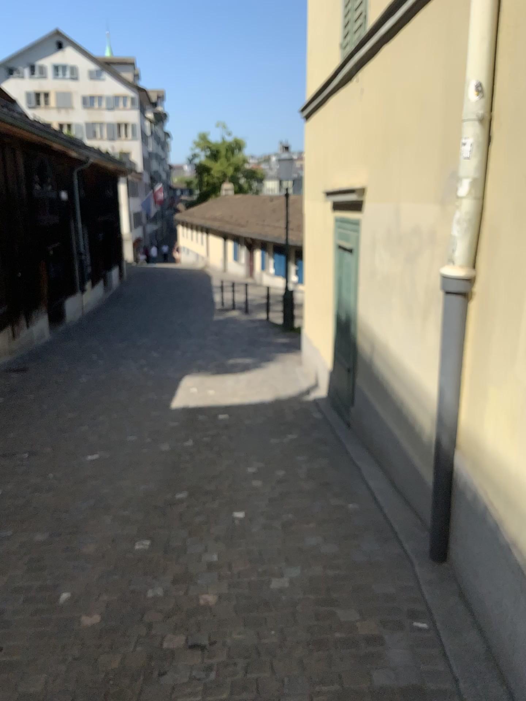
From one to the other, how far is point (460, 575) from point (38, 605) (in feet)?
6.20

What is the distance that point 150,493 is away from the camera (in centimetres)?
405

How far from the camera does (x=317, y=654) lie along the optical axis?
2238 millimetres

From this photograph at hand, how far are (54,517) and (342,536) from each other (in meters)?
1.82

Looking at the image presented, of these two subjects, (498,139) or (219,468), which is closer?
(498,139)

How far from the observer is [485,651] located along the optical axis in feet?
7.00

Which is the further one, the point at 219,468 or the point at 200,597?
the point at 219,468

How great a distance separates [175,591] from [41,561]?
2.89 ft

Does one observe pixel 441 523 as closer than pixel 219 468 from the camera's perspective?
Yes

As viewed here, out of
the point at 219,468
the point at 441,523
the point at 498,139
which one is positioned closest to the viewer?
the point at 498,139

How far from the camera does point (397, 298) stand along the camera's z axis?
3750 mm

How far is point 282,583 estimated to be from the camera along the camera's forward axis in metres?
2.77

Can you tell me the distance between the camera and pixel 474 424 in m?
2.44

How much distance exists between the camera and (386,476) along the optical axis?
3918mm

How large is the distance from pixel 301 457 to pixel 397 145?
242cm

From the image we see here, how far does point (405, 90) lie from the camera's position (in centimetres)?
360

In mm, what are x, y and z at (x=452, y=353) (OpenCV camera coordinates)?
(857, 22, 2691)

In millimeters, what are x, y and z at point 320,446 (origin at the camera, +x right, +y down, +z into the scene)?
(477, 828, 4988)

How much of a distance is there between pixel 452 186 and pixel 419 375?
105cm

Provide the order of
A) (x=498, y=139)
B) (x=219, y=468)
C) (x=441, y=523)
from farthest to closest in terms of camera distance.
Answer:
(x=219, y=468)
(x=441, y=523)
(x=498, y=139)

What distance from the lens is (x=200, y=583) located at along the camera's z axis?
2795mm

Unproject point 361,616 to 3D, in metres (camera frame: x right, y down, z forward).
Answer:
(0.41, 1.12, 2.46)

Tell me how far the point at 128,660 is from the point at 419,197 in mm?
2649
